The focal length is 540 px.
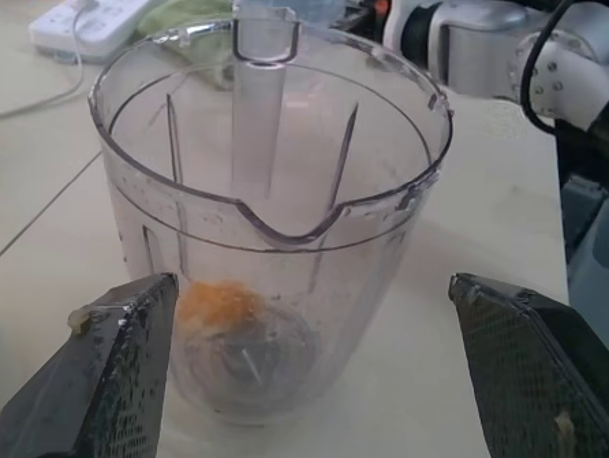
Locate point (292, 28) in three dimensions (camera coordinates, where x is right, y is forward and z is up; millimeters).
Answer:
(-5, 232, 85)

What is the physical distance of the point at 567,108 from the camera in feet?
1.092

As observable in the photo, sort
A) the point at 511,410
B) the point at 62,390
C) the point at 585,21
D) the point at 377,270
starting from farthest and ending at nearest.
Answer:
the point at 585,21 > the point at 377,270 > the point at 511,410 > the point at 62,390

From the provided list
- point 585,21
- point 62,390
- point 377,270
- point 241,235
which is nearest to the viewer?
point 62,390

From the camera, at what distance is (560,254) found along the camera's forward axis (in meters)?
0.420

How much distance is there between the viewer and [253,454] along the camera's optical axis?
273 millimetres

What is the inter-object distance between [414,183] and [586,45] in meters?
0.221

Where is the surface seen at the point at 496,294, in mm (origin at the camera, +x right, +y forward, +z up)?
(30, 88, -10)

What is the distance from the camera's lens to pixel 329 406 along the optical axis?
11.78 inches

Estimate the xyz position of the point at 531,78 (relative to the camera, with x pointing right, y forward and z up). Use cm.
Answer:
(13.6, 33.8, 9.0)

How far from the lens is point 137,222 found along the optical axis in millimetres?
165

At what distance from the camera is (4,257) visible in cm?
34.4

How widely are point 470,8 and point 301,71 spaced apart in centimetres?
17.5

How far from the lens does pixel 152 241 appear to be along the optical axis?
0.165 metres

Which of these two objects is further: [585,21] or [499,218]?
[499,218]

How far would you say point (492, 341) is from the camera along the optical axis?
8.9 cm

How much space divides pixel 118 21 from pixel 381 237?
495 millimetres

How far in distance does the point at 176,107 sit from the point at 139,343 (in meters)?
0.171

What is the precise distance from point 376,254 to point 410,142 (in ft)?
0.188

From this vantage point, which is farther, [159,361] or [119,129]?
[119,129]

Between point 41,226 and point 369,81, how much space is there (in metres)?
0.259

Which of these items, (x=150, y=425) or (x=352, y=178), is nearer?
(x=150, y=425)

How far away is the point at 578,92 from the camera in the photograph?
323mm
